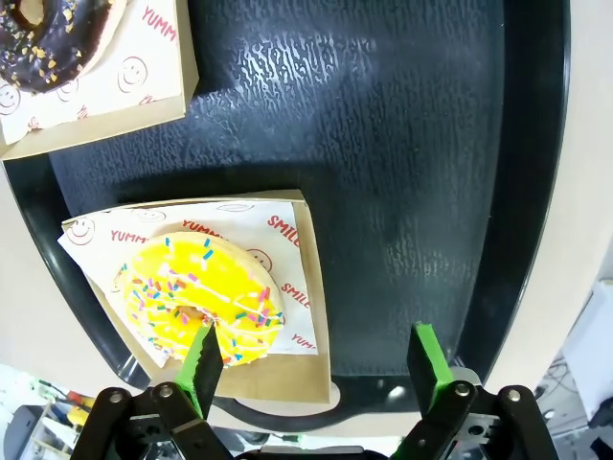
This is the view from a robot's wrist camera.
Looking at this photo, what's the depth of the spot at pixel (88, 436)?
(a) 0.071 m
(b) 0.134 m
(a) 0.071 m
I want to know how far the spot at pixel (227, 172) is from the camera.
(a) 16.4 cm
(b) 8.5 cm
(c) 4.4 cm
(a) 16.4 cm
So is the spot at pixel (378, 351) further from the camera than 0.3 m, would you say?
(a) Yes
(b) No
(b) No
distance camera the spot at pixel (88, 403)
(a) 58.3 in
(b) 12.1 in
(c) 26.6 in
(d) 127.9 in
(c) 26.6 in
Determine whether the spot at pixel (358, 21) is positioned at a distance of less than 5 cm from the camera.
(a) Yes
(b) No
(b) No
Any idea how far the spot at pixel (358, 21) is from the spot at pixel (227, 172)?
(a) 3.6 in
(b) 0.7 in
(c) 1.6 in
(a) 3.6 in
